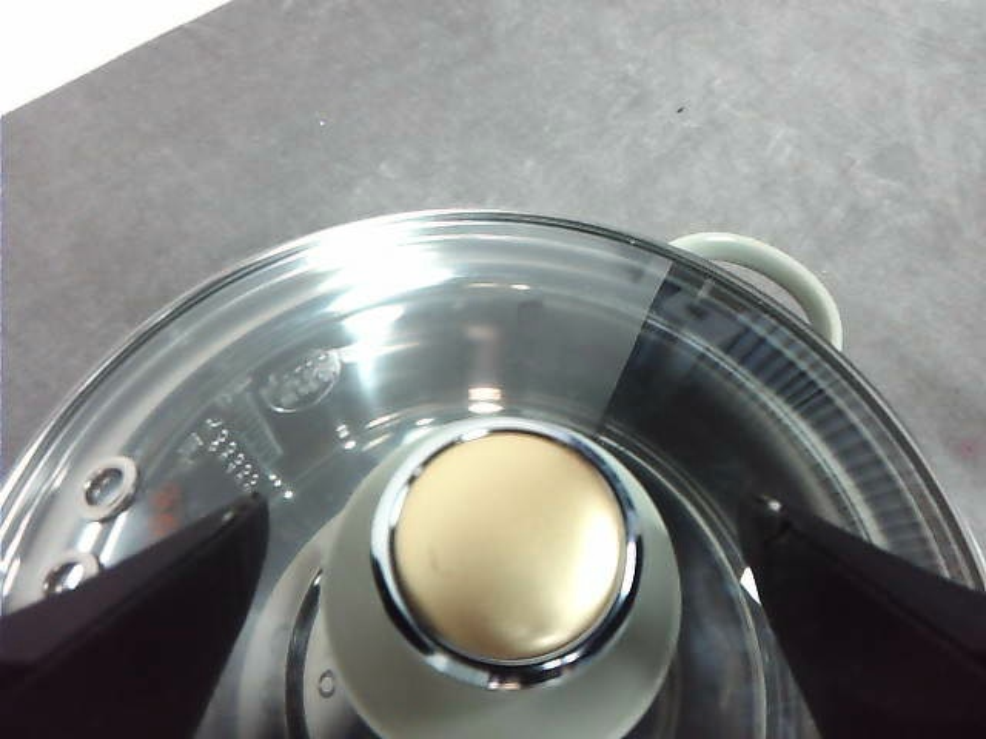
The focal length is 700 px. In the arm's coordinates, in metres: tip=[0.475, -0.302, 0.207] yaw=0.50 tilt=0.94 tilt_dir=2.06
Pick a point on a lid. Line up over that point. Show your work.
Lid: pixel (367, 334)
Spot straight below the gripper: (504, 511)
Offset right in the image ~ -0.041 m
Offset up in the image ~ 0.076 m
Image right, in the arm's axes = (cos(yaw), sin(yaw)) = (cos(0.50), sin(0.50)) = (0.878, 0.479)
Image up, in the arm's axes = (-sin(yaw), cos(yaw)) = (-0.479, 0.878)
Move = offset right * image right + offset up * image up = -0.041 * (0.878, 0.479) + 0.076 * (-0.479, 0.878) = (-0.072, 0.047) m
Goal = tip + move = (0.475, -0.302) + (-0.072, 0.047) = (0.403, -0.255) m
Distance to move = sqrt((-0.072)**2 + 0.047**2) = 0.086 m
Lined up before the move (within 0.02 m)? 0.086 >= 0.02, so no
